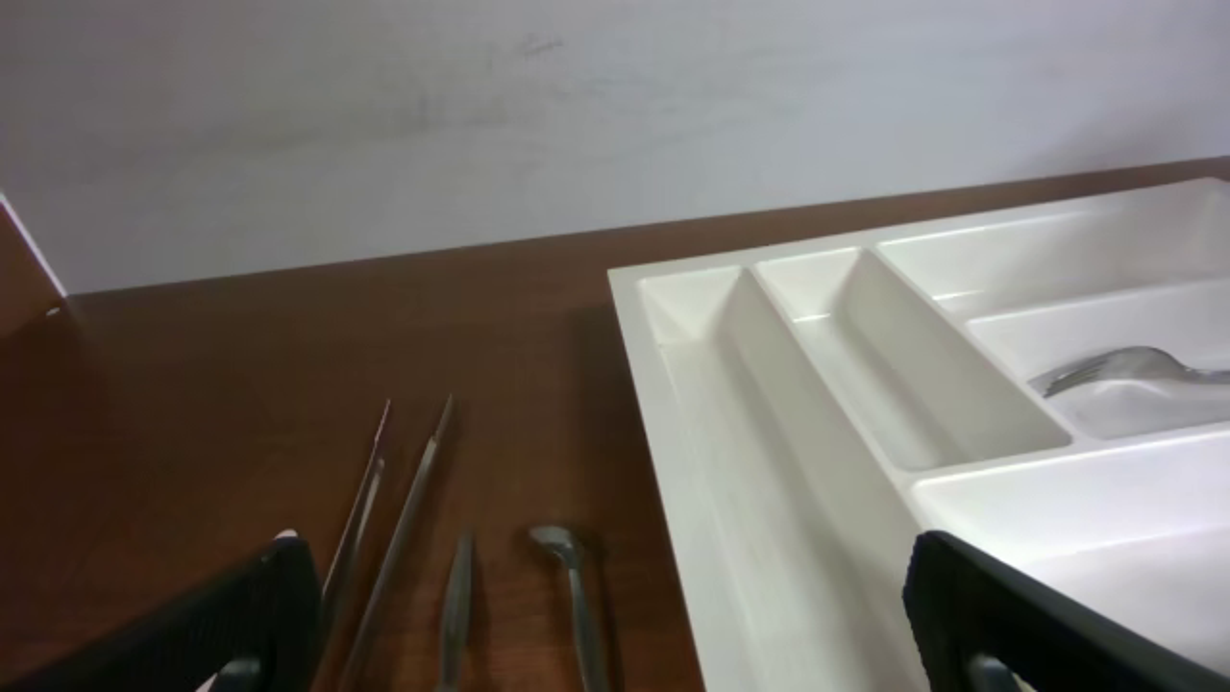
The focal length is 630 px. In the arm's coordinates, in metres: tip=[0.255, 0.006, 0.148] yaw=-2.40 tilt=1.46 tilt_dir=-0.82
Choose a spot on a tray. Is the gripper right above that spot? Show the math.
Tray: pixel (898, 310)
Where the gripper would land: below the picture
Offset right in the picture ≈ 0.161 m
Offset up in the picture ≈ 0.274 m
Picture right, in the arm's axes = (cos(yaw), sin(yaw)) = (cos(-2.40), sin(-2.40)) = (-0.737, -0.675)
Picture up, in the arm's axes = (-sin(yaw), cos(yaw)) = (0.675, -0.737)
Move = offset right × picture right + offset up × picture up = 0.161 × (-0.737, -0.675) + 0.274 × (0.675, -0.737) = (0.066, -0.311) m
Target = tip + move = (0.255, 0.006) + (0.066, -0.311) = (0.321, -0.305) m
Length of the move = √(0.066² + (-0.311)²) = 0.318 m
Lined up (within 0.02 m)? 0.318 ≥ 0.02, so no
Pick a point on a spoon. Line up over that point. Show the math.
Spoon: pixel (552, 537)
Where the gripper would land: below the picture
Offset right in the picture ≈ -0.047 m
Offset up in the picture ≈ 0.141 m
Picture right, in the arm's axes = (cos(yaw), sin(yaw)) = (cos(-2.40), sin(-2.40)) = (-0.737, -0.675)
Picture up, in the arm's axes = (-sin(yaw), cos(yaw)) = (0.675, -0.737)
Move = offset right × picture right + offset up × picture up = -0.047 × (-0.737, -0.675) + 0.141 × (0.675, -0.737) = (0.130, -0.072) m
Target = tip + move = (0.255, 0.006) + (0.130, -0.072) = (0.385, -0.066) m
Length of the move = √(0.130² + (-0.072)²) = 0.149 m
Lined up before the move (within 0.02 m)? 0.149 ≥ 0.02, so no
